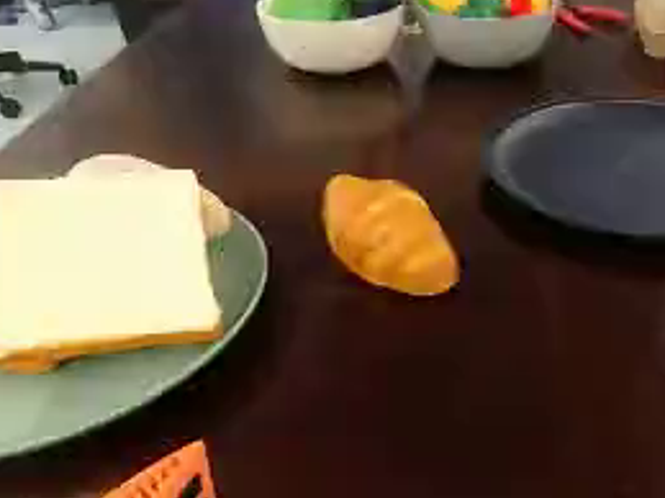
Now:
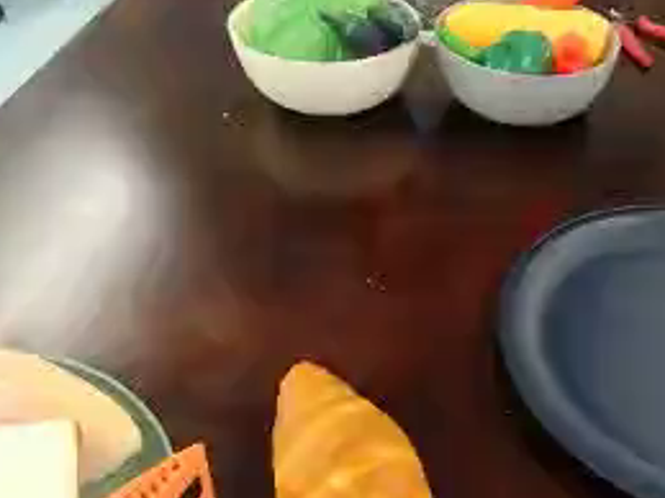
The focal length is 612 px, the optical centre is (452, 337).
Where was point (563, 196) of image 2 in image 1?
[524, 105]
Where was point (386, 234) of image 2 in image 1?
[390, 132]
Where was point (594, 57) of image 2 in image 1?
[538, 12]
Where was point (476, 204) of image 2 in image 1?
[457, 112]
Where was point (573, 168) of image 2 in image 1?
[530, 90]
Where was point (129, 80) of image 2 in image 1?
[176, 67]
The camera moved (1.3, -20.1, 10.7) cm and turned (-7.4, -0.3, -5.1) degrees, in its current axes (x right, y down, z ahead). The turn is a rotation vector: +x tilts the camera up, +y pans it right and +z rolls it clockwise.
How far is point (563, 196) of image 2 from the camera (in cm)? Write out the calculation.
Same point in image 1: (524, 105)
Lens distortion: small
With the camera's turn undone = (524, 105) rotated by (7.4, 0.3, 5.1) degrees = (557, 17)
Disparity in y = 17 - 196 = -179 px
Pixels from centre = 17 - 337 = -320 px
Depth = (focal length * move down - pixels from centre * move ahead) / disparity = (612 * (-20.1) - (-320) * 10.7) / (-179) = (-12301.2 - (-3424)) / (-179) = -8877.2 / (-179) = 49.6 cm
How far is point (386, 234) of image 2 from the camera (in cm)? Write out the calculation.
Same point in image 1: (390, 132)
Lens distortion: small
With the camera's turn undone = (390, 132) rotated by (7.4, 0.3, 5.1) degrees = (413, 35)
Disparity in y = 35 - 234 = -199 px
Pixels from centre = 35 - 337 = -302 px
Depth = (focal length * move down - pixels from centre * move ahead) / disparity = (612 * (-20.1) - (-302) * 10.7) / (-199) = (-12301.2 - (-3231.4)) / (-199) = -9069.8 / (-199) = 45.6 cm
